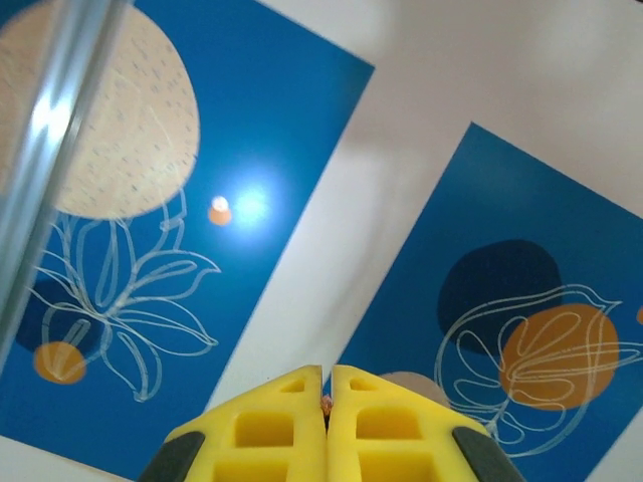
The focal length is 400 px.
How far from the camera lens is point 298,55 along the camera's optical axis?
41.6 cm

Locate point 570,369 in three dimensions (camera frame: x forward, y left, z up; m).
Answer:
(0.522, -0.331, -0.172)

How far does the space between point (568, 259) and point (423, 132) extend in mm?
244

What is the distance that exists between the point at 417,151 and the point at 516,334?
10.71 inches

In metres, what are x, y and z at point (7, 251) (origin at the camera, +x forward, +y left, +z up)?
(0.420, 0.338, -0.012)

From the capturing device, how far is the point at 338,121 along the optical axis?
0.434 m

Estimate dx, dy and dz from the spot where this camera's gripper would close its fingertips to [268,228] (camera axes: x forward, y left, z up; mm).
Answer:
(365, 63, 49)

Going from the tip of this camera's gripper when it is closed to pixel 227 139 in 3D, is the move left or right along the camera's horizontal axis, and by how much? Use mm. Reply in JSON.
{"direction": "left", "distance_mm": 105}

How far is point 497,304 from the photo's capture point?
495 mm

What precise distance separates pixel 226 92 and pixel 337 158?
5.42 inches

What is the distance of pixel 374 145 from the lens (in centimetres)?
44.2

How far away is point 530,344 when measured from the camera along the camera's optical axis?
1.677 feet

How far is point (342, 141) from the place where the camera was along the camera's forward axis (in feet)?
1.441

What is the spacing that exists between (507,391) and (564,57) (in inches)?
16.32

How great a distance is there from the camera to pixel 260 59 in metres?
0.415

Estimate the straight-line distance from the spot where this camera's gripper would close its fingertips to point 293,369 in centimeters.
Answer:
43.3

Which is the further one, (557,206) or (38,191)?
(557,206)

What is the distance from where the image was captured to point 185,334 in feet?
1.597

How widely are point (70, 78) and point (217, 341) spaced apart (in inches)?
12.85

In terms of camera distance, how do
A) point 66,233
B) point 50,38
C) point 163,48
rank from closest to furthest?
1. point 50,38
2. point 163,48
3. point 66,233

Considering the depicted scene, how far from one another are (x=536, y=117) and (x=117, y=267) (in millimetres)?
512

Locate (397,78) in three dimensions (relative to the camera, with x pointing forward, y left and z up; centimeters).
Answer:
(42.6, -8.1, 17.5)

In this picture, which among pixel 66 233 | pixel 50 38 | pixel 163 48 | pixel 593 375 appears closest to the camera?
pixel 50 38

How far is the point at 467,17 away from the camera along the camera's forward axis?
414 millimetres

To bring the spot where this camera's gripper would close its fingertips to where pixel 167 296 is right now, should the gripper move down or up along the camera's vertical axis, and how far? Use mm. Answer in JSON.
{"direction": "down", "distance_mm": 33}

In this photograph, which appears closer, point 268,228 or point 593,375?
point 268,228
